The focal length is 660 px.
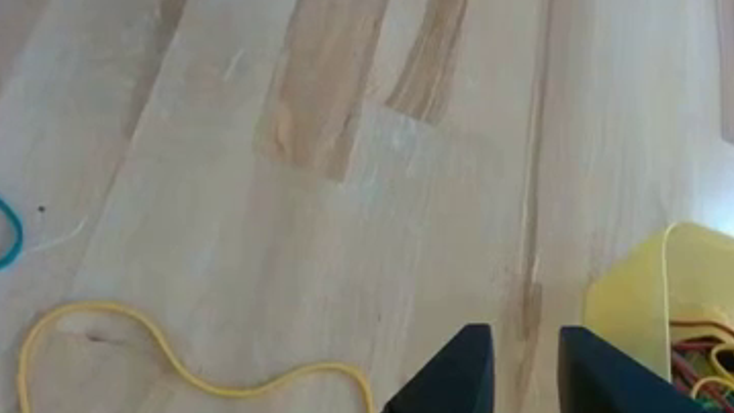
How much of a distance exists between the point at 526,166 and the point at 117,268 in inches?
7.97

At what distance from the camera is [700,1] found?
1.536ft

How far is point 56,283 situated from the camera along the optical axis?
256mm

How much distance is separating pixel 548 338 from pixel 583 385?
0.24 meters

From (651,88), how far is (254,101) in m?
0.25

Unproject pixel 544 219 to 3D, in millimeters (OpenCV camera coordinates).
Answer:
(94, 7, 344)

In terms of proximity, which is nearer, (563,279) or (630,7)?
(563,279)

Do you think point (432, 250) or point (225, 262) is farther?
point (432, 250)

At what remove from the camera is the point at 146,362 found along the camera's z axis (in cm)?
25.6

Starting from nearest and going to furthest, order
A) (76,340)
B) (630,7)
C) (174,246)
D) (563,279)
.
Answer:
1. (76,340)
2. (174,246)
3. (563,279)
4. (630,7)

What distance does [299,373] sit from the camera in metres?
0.27

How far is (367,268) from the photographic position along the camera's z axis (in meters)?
0.30

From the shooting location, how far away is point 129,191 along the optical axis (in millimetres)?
278

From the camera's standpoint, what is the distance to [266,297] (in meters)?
0.28

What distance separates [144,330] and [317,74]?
0.461ft

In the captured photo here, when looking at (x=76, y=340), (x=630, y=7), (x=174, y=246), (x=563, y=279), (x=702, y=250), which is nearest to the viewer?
(x=76, y=340)

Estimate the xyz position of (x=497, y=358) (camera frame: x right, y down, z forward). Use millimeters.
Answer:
(61, 71, 304)

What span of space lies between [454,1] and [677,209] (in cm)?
18.0

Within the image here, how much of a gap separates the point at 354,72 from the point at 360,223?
0.260 ft

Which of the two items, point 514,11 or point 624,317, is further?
point 514,11

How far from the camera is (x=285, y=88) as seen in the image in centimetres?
31.9

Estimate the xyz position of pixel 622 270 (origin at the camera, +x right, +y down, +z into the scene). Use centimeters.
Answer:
(12.3, 3.1, 30.7)

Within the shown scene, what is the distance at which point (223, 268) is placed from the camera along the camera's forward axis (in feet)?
0.91
